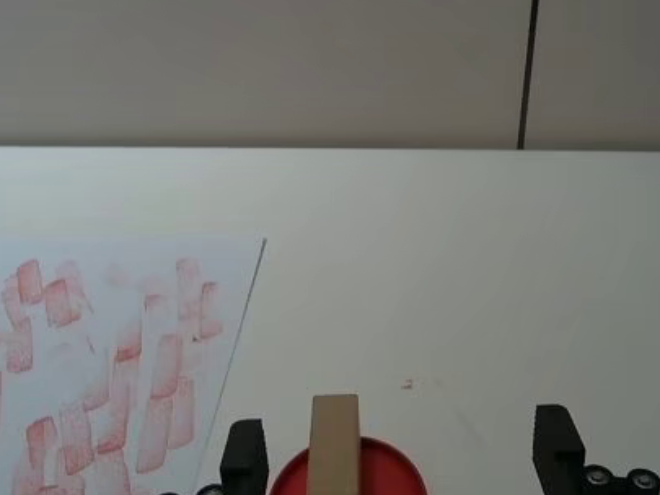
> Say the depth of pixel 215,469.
From the look of it, pixel 215,469 is 28.2 cm from the camera.
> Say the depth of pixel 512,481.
From the look of it, pixel 512,481 is 26.4 cm from the camera.
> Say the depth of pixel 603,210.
From the look of it, pixel 603,210 is 39.1 cm from the camera.
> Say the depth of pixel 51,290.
From the look of it, pixel 51,290 is 37.9 cm from the camera.
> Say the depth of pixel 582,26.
From the look of it, pixel 582,26 is 38.7 cm from the camera.
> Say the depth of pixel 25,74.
From the look of it, pixel 25,74 is 47.0 cm from the camera.
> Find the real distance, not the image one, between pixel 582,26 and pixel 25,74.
From pixel 582,26 to pixel 25,74 it is 37.8 cm.
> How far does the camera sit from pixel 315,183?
In camera coordinates, pixel 315,183 has a depth of 43.5 cm.
